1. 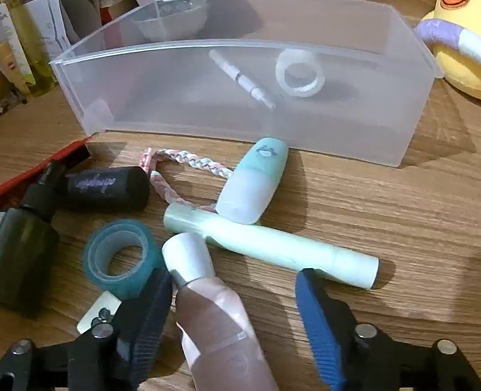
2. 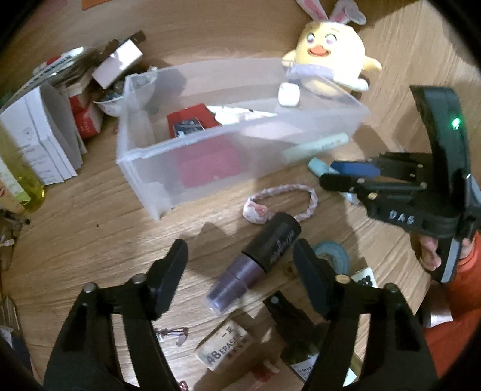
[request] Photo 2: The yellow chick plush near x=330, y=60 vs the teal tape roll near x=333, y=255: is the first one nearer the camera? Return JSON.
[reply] {"result": false}
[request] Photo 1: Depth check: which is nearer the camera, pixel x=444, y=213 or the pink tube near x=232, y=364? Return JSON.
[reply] {"result": "pink tube near x=232, y=364"}
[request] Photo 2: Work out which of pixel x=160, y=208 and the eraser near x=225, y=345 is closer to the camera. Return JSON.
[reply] {"result": "eraser near x=225, y=345"}
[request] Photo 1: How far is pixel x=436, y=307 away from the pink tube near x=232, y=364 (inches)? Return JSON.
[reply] {"result_in": 4}
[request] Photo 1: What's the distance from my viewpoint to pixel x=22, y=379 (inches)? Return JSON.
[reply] {"result_in": 2}
